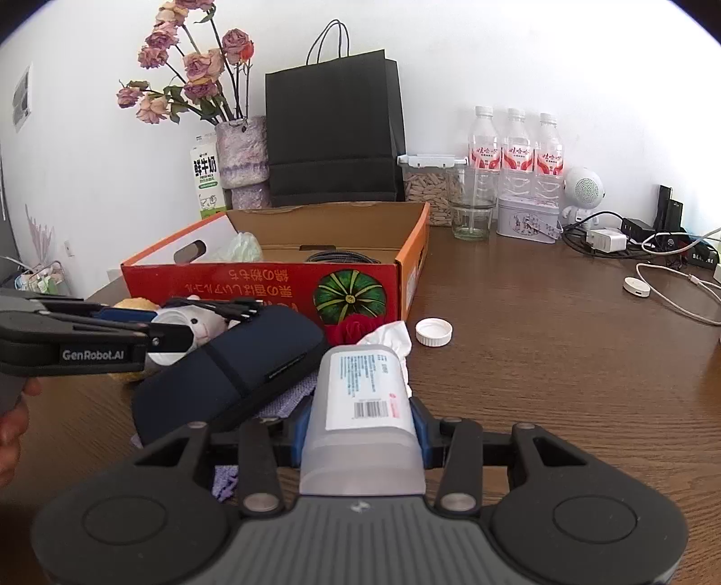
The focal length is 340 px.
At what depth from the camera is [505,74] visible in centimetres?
46.4

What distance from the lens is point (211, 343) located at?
214 mm

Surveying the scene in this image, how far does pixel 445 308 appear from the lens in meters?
0.322

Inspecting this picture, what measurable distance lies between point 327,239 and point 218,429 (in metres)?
0.365

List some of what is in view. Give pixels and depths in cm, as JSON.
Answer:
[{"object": "pouch", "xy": [235, 365], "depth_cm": 19.7}, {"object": "translucent labelled bottle", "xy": [361, 405], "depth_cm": 10.2}, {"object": "smaller white cap", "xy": [434, 332], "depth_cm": 27.4}]

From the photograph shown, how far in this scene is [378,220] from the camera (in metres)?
0.450

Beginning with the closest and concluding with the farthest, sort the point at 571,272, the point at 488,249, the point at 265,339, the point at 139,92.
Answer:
1. the point at 265,339
2. the point at 571,272
3. the point at 488,249
4. the point at 139,92

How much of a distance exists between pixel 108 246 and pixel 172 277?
1160mm

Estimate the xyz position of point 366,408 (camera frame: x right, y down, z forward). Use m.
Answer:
(0.002, 0.025, 0.100)

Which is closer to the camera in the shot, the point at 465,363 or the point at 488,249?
the point at 465,363

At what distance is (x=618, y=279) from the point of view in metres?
0.359

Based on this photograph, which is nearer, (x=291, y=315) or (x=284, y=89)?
(x=291, y=315)

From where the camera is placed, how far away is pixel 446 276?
1.265 ft

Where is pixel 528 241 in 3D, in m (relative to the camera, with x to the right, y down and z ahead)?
(0.275, -0.137, 0.490)

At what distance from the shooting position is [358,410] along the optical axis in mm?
99

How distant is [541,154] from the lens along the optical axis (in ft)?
1.608

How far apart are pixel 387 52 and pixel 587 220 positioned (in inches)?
20.23

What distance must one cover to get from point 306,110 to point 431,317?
47.6 cm
